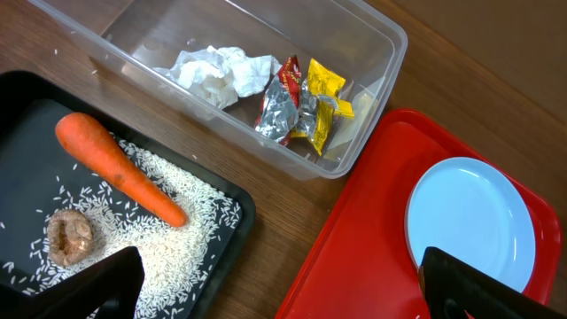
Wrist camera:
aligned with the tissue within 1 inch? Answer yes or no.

No

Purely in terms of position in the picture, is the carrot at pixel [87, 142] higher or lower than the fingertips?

Higher

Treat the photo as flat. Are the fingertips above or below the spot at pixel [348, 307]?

Above

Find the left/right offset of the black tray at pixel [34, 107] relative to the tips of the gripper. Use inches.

10.1 inches to the left

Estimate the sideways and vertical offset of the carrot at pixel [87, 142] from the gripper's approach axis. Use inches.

7.2 inches to the left, then 1.2 inches down

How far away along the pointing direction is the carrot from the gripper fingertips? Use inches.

Approximately 6.8 inches

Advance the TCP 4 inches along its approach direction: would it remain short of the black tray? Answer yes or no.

Yes

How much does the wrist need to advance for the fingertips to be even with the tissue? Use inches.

Approximately 8.9 inches

